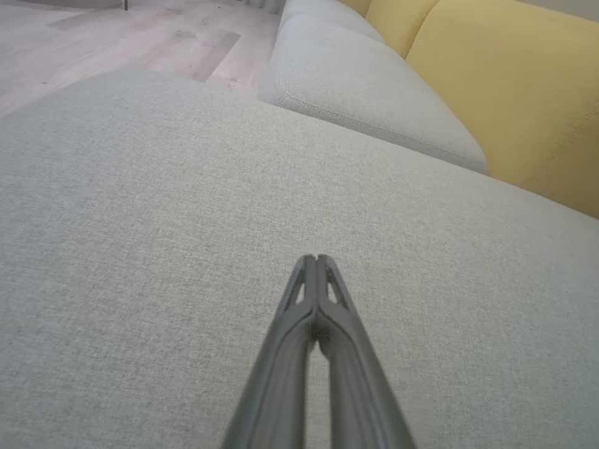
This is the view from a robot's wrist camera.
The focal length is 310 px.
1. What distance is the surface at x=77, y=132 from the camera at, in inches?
11.1 inches
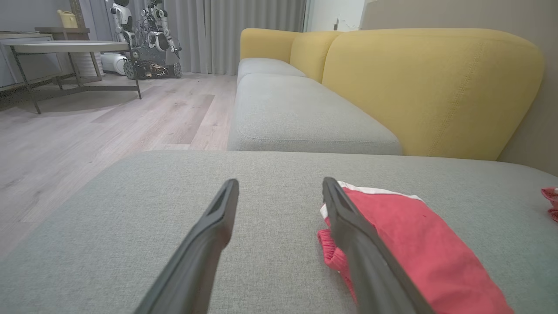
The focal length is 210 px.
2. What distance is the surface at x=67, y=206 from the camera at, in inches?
11.3 inches
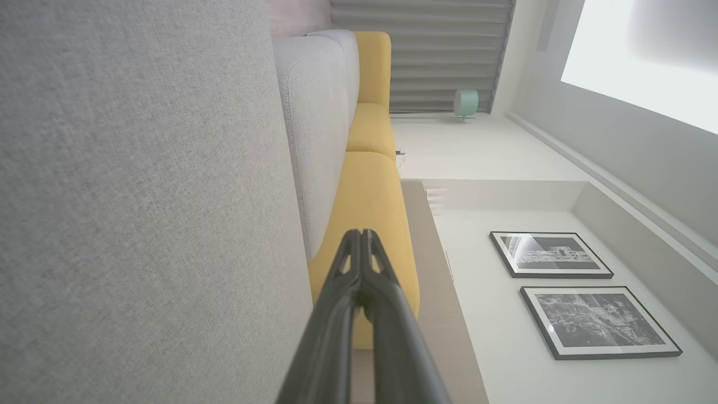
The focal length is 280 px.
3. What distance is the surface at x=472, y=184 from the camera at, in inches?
82.9 inches
